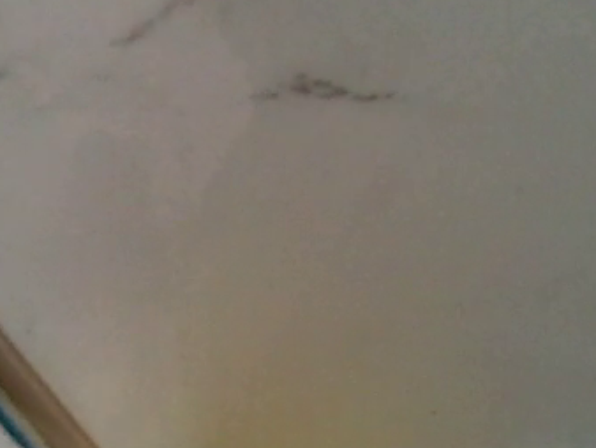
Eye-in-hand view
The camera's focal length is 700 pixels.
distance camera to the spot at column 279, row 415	7.9 cm
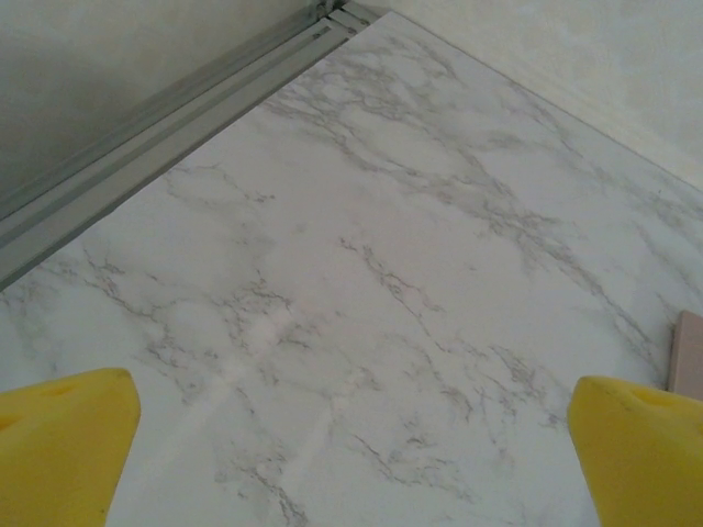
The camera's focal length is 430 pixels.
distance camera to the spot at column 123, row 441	9.0 cm
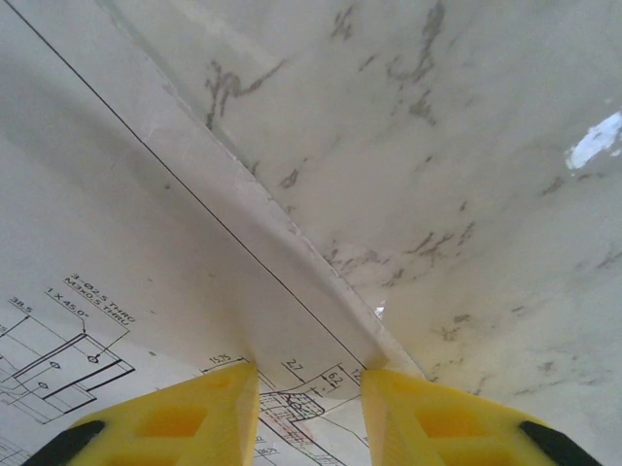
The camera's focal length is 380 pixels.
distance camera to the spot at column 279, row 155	6.2 cm
